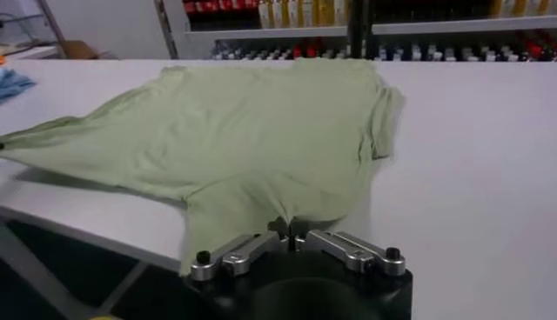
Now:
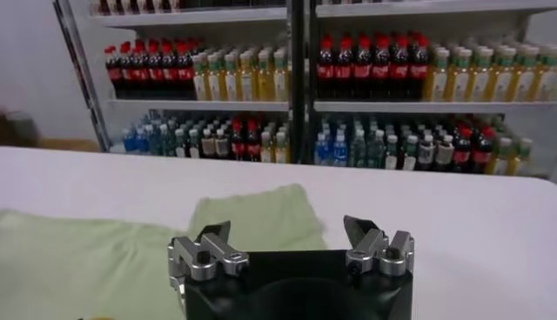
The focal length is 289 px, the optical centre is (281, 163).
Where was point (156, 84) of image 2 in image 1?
[225, 14]
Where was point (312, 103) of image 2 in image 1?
[370, 27]
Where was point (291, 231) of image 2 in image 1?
[349, 97]
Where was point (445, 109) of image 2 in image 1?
[514, 25]
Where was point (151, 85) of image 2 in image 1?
[221, 16]
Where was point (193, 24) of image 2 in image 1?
out of view
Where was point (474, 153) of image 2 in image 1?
hidden
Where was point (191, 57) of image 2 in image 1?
out of view
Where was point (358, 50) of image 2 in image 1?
out of view
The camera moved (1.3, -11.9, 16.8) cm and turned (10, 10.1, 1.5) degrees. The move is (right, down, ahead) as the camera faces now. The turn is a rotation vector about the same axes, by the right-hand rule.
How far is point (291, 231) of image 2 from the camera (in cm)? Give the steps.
Match in image 1: (349, 97)
Lens distortion: small
Without the rotation = (349, 97) rotated by (-10, -10.1, -1.5) degrees = (295, 149)
Disparity in y = 149 − 231 = -82 px
Pixels from centre = 149 − 163 = -14 px
Depth = (focal length × move down − pixels from centre × move ahead) ÷ disparity = (289 × (-11.9) − (-14) × 16.8) ÷ (-82) = (-3439.1 − (-235.2)) ÷ (-82) = -3203.9 ÷ (-82) = 39.1 cm
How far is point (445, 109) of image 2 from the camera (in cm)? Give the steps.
Match in image 1: (514, 25)
Lens distortion: small
Without the rotation = (514, 25) rotated by (-10, -10.1, -1.5) degrees = (427, 89)
Disparity in y = 89 − 109 = -20 px
Pixels from centre = 89 − 163 = -74 px
Depth = (focal length × move down − pixels from centre × move ahead) ÷ disparity = (289 × (-11.9) − (-74) × 16.8) ÷ (-20) = (-3439.1 − (-1243.2)) ÷ (-20) = -2195.9 ÷ (-20) = 109.8 cm
